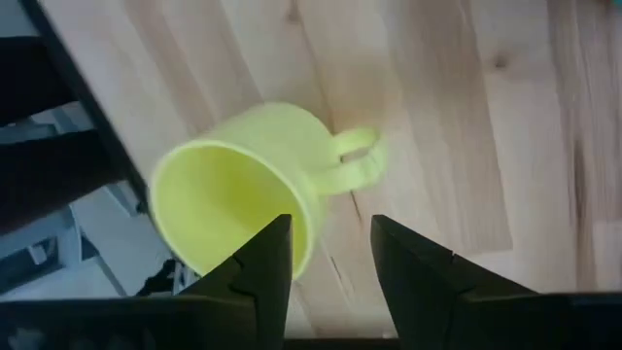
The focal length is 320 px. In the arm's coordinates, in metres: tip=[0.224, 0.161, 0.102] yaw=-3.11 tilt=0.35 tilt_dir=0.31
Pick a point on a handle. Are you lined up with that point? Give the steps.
Handle: pixel (355, 174)
Spot straight below the gripper: (358, 185)
Error right in the image ≈ -0.002 m
Error up in the image ≈ 0.004 m
Image right, in the arm's axes = (cos(yaw), sin(yaw)) = (cos(-3.11), sin(-3.11)) = (-1.000, -0.032)
Image up, in the arm's axes = (-sin(yaw), cos(yaw)) = (0.032, -1.000)
Move = error right * image right + error up * image up = -0.002 * (-1.000, -0.032) + 0.004 * (0.032, -1.000) = (0.002, -0.004) m
Target = tip + move = (0.224, 0.161) + (0.002, -0.004) = (0.226, 0.157) m
Length of the move = sqrt(0.002^2 + (-0.004)^2) = 0.004 m
Lined up (within 0.02 m)? 0.004 < 0.02, so yes
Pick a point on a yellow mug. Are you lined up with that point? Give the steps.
Yellow mug: pixel (258, 171)
Spot straight below the gripper: (358, 185)
Error right in the image ≈ -0.072 m
Error up in the image ≈ -0.024 m (measured parallel to the ground, though from here the point appears above the landing spot)
Image right, in the arm's axes = (cos(yaw), sin(yaw)) = (cos(-3.11), sin(-3.11)) = (-1.000, -0.032)
Image up, in the arm's axes = (-sin(yaw), cos(yaw)) = (0.032, -1.000)
Move = error right * image right + error up * image up = -0.072 * (-1.000, -0.032) + (-0.024) * (0.032, -1.000) = (0.071, 0.026) m
Target = tip + move = (0.224, 0.161) + (0.071, 0.026) = (0.295, 0.187) m
Length of the move = sqrt(0.071^2 + 0.026^2) = 0.076 m
Lined up (within 0.02 m)? 0.076 >= 0.02, so no
